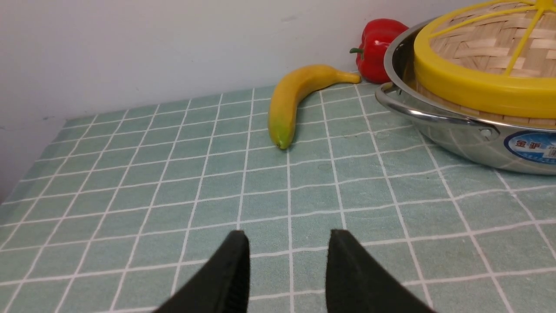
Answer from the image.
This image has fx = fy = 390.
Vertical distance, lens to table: 247 mm
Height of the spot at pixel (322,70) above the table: 22 mm
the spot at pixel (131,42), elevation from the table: 90 mm
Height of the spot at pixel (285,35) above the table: 65 mm
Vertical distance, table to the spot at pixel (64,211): 0 mm
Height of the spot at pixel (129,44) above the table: 88 mm
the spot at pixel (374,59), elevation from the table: 36 mm
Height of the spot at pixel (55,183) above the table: 0 mm
